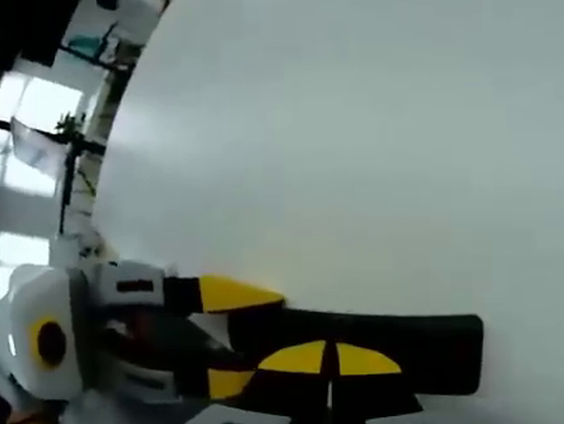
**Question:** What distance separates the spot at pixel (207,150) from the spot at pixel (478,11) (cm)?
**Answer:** 26.1 centimeters or so.

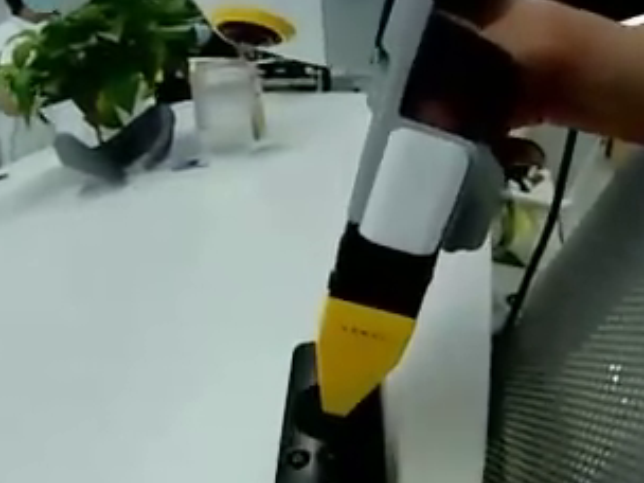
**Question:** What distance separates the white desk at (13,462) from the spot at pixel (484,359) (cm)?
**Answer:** 23.3 centimeters or so.

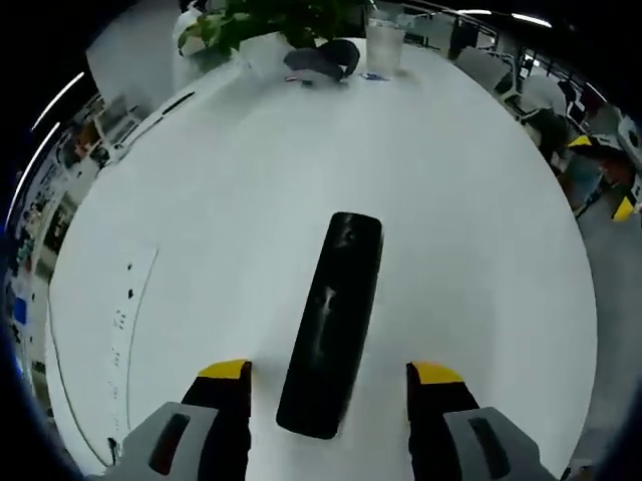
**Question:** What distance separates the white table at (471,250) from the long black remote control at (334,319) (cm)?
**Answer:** 13.2 centimeters or so.

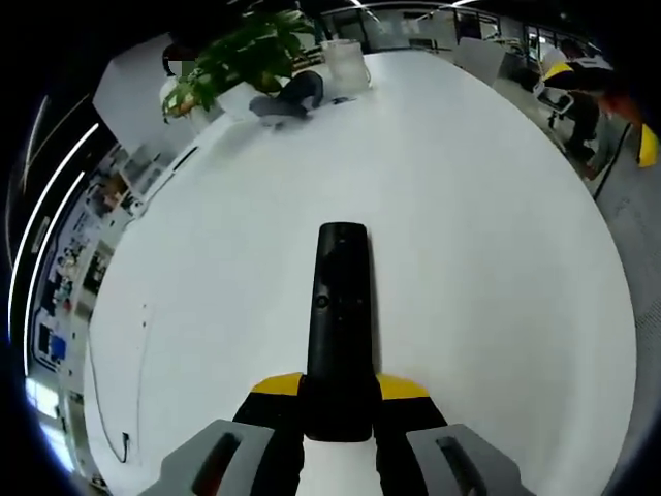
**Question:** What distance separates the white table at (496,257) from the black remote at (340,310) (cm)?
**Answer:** 12.9 centimeters or so.

